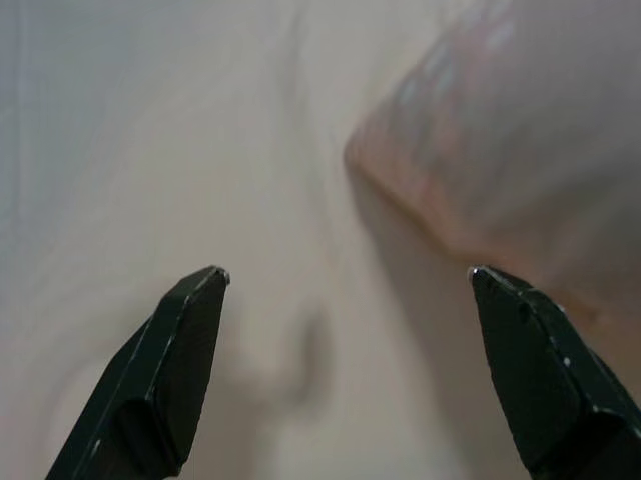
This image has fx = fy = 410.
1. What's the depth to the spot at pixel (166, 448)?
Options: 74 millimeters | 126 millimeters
74 millimeters
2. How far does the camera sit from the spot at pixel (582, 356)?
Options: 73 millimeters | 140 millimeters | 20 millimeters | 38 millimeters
73 millimeters
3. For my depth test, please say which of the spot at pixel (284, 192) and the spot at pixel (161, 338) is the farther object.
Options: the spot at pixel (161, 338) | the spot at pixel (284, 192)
the spot at pixel (284, 192)
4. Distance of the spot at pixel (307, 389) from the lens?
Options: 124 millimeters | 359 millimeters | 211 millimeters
211 millimeters
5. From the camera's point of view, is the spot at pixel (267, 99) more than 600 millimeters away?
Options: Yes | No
No
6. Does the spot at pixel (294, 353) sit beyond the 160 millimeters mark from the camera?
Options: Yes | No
Yes
